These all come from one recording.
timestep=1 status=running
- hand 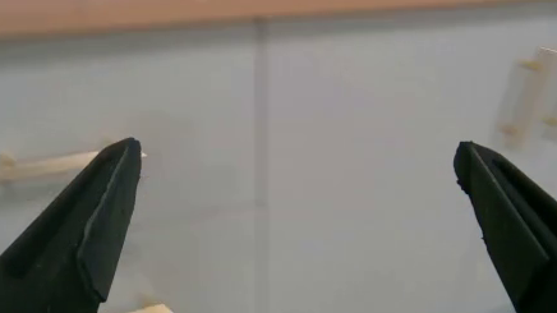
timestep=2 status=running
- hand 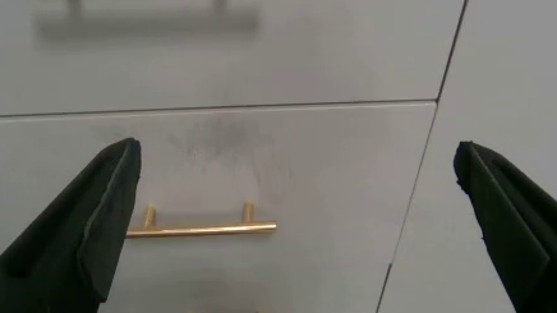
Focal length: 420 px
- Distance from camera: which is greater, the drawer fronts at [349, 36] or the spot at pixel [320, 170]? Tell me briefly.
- The spot at pixel [320, 170] is more distant.
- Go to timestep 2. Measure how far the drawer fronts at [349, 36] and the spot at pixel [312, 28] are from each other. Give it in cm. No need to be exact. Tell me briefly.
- Looks like 3 cm.
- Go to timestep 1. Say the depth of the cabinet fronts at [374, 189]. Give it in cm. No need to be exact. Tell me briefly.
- Roughly 63 cm.
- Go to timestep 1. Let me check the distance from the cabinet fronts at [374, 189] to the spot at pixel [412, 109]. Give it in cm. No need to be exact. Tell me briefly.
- 13 cm
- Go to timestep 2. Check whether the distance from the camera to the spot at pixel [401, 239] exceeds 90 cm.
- Nope
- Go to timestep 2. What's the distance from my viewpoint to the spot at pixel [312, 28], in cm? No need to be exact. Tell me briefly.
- Somewhere near 30 cm.
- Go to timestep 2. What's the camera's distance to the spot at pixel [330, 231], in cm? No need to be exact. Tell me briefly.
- 47 cm, roughly.
